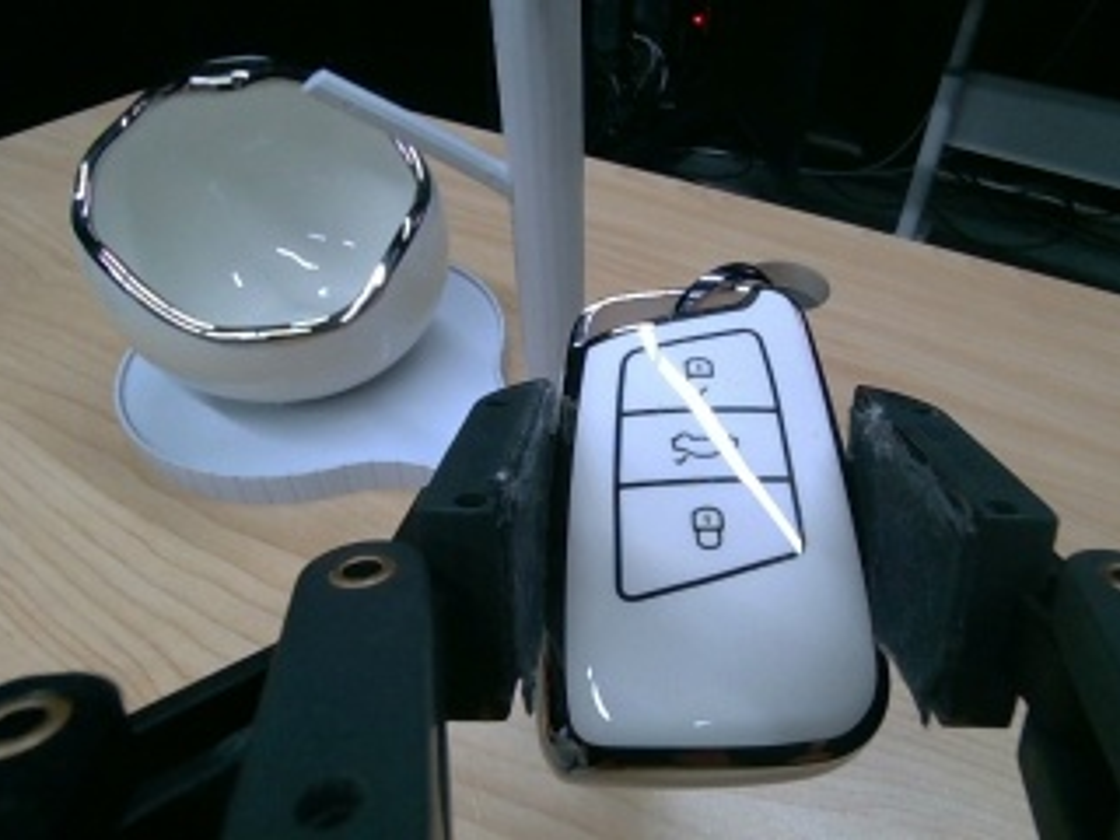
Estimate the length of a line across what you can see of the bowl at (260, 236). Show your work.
Physical size ≈ 13.5 cm
Opposite edges: (101, 136), (414, 341)
Size in the image = √((414 − 101)² + (341 − 136)²) = 374 px
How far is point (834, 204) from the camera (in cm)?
189.2
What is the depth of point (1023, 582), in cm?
7.1
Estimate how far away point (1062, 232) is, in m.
1.83
